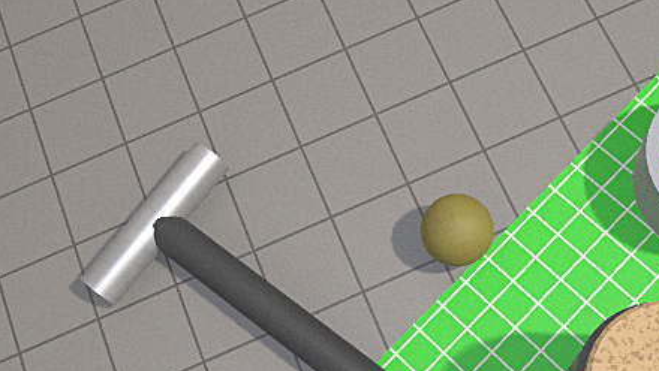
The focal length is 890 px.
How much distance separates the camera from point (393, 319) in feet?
1.74

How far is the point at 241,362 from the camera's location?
1.765 feet

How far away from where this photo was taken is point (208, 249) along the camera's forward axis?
54.0cm

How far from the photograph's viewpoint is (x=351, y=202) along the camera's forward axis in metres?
0.56

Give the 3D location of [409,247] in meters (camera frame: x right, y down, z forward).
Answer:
(0.050, 0.039, 0.545)

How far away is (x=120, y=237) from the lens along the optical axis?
551mm

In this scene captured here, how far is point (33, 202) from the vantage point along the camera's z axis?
597 millimetres

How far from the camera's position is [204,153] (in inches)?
22.03

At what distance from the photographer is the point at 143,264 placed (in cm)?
55.2

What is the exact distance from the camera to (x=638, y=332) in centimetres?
39.3
